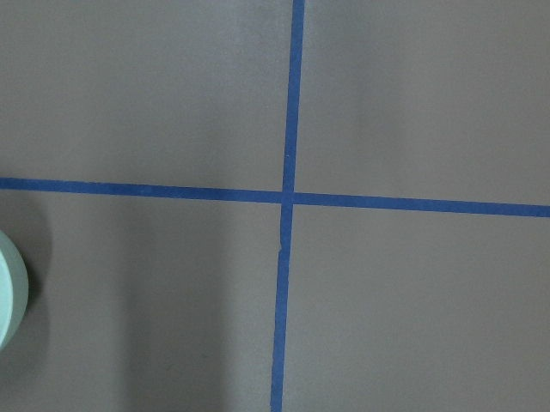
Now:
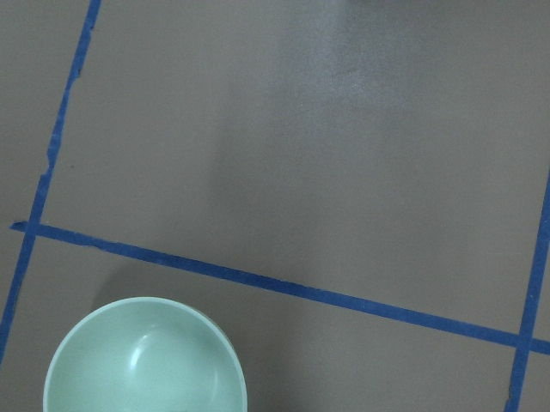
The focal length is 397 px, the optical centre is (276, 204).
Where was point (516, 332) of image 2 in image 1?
[280, 190]
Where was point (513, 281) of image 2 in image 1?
[271, 146]
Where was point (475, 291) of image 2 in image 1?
[239, 160]
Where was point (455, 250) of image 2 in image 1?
[215, 126]
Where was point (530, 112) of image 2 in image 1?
out of view
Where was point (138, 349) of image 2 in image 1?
out of view
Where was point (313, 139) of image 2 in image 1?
[71, 45]
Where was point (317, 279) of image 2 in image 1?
[96, 174]
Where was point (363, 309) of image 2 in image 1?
[143, 194]
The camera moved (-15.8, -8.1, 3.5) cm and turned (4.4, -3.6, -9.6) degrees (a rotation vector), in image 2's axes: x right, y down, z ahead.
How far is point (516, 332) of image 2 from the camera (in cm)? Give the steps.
In image 1: (280, 190)
Lens distortion: small
Corrected for the turn = (280, 190) rotated by (-4.4, 3.6, 9.6) degrees = (305, 223)
Shift in x = 305 - 516 = -211 px
Pixels from centre = 305 - 276 = 29 px
Depth = (focal length · move right - pixels from centre · move ahead) / shift = (397 · (-15.8) - 29 · 3.5) / (-211) = (-6272.6 - 101.5) / (-211) = -6374.1 / (-211) = 30.2 cm
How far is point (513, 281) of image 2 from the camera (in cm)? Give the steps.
In image 1: (271, 146)
Lens distortion: small
Corrected for the turn = (271, 146) rotated by (-4.4, 3.6, 9.6) degrees = (303, 179)
Shift in x = 303 - 513 = -210 px
Pixels from centre = 303 - 276 = 27 px
Depth = (focal length · move right - pixels from centre · move ahead) / shift = (397 · (-15.8) - 27 · 3.5) / (-210) = (-6272.6 - 94.5) / (-210) = -6367.1 / (-210) = 30.3 cm
